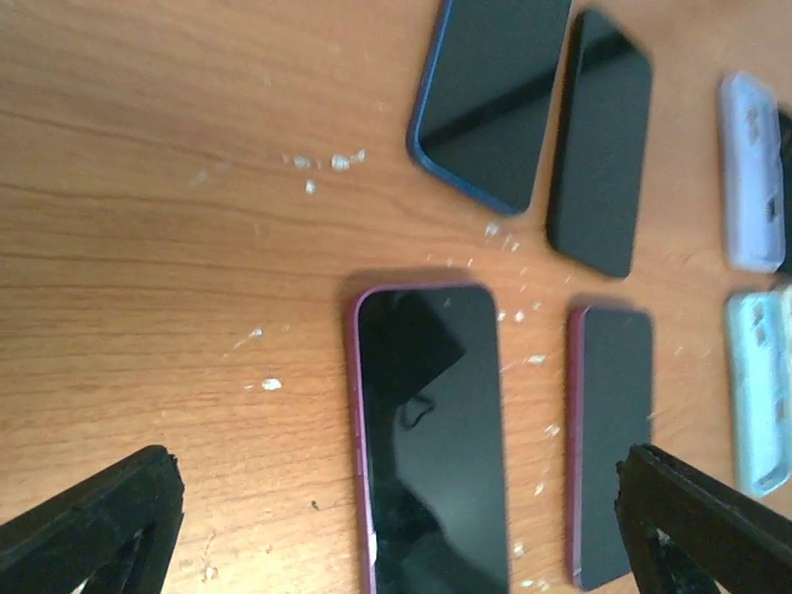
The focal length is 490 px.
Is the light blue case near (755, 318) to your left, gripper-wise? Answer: Nope.
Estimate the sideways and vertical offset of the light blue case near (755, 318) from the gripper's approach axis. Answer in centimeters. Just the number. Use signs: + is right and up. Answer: [28.7, -10.4]
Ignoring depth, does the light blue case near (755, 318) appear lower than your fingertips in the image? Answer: Nope.
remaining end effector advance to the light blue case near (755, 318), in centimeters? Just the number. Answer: 27.4
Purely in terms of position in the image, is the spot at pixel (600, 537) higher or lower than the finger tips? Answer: Lower.
